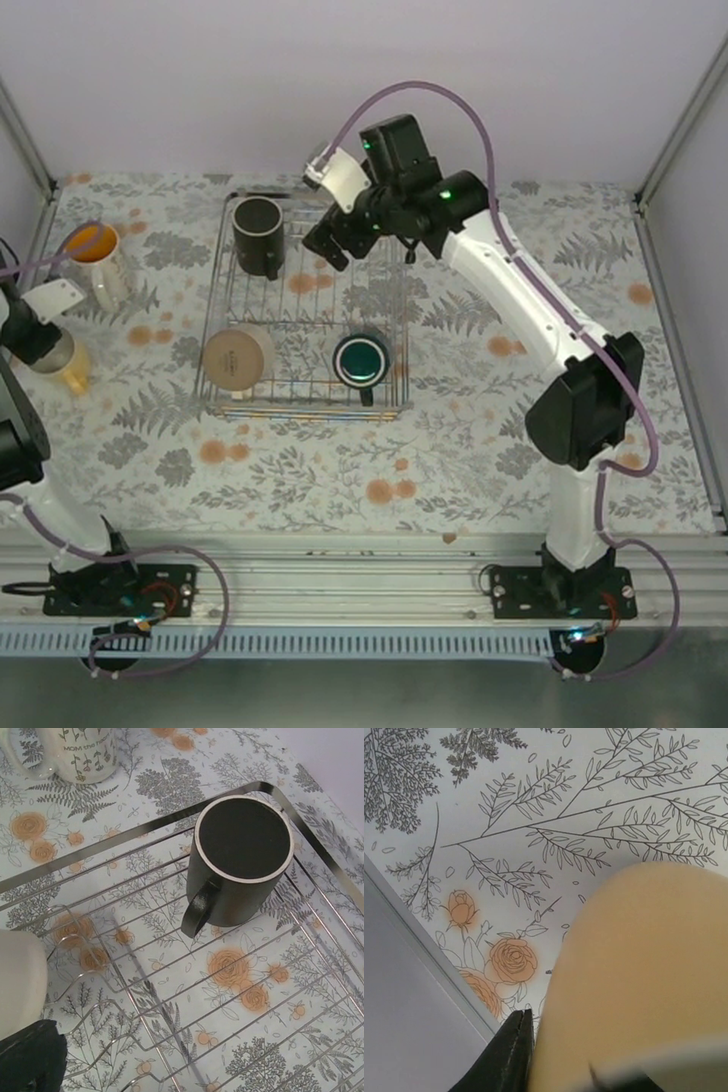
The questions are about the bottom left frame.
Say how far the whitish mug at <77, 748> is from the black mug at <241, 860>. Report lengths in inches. 10.0
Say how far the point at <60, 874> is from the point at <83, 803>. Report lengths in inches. 4.1
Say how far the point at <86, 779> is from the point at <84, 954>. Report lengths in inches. 8.7
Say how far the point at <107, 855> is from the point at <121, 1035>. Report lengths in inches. 8.1
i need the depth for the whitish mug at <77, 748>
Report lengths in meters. 0.402
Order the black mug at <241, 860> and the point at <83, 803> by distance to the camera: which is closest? black mug at <241, 860>
